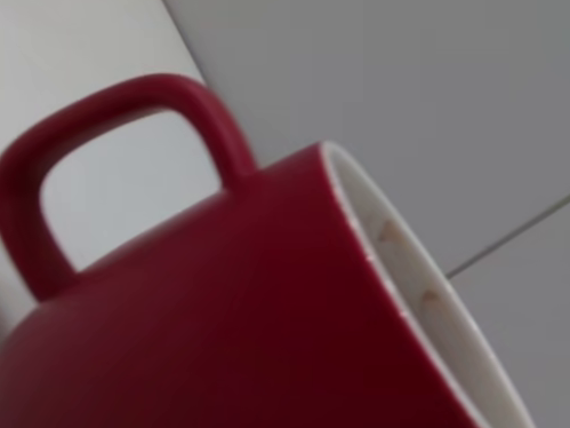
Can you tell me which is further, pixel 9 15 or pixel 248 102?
pixel 248 102

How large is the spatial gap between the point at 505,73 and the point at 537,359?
0.557ft

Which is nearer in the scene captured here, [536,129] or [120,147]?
[120,147]

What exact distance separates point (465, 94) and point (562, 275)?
12.3 cm

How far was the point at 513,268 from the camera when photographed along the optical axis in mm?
407

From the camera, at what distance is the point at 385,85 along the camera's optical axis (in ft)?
1.460

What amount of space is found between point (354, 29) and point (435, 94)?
70 millimetres

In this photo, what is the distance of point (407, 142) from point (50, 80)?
246 mm

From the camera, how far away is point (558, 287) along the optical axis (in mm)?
396

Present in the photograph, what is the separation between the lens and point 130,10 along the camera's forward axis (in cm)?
42.3

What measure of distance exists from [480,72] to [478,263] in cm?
11.6

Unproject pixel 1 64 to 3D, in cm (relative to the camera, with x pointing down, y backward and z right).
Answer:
(-4.7, -22.2, -8.9)

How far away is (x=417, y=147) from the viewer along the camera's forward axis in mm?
434

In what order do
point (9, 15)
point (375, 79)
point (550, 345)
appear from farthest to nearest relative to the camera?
point (375, 79) > point (550, 345) > point (9, 15)

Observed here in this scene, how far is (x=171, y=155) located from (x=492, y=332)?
217 millimetres

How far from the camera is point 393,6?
17.59 inches

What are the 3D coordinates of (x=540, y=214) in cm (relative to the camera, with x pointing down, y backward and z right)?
(0.0, -40.5, 15.0)

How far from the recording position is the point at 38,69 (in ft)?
0.806

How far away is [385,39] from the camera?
44.7 cm

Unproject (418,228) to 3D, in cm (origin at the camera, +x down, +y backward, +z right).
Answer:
(0.9, -42.9, 8.3)

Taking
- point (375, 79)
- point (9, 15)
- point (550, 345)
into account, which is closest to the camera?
point (9, 15)

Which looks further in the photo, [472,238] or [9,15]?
[472,238]

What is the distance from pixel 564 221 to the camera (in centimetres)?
40.0
